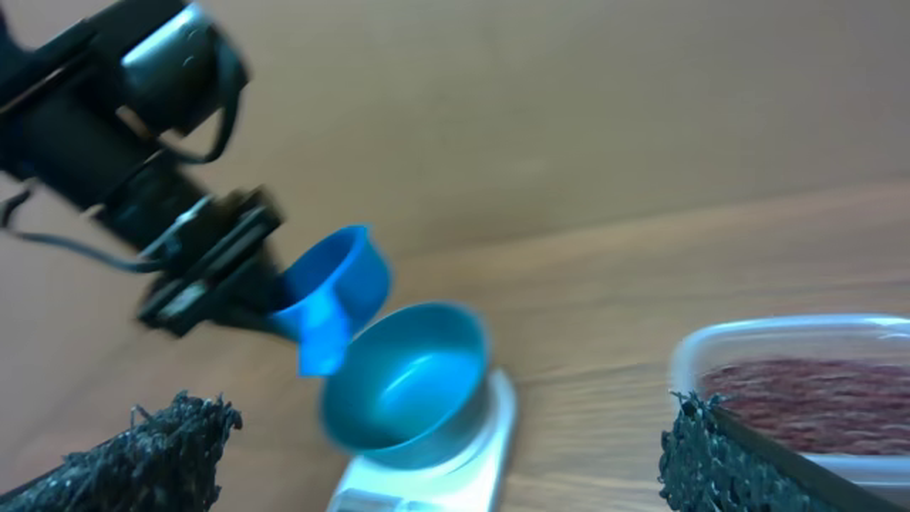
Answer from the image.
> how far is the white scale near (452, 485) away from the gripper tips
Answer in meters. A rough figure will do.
0.34
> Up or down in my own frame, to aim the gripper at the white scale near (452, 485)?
down
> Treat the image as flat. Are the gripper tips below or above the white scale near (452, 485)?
above
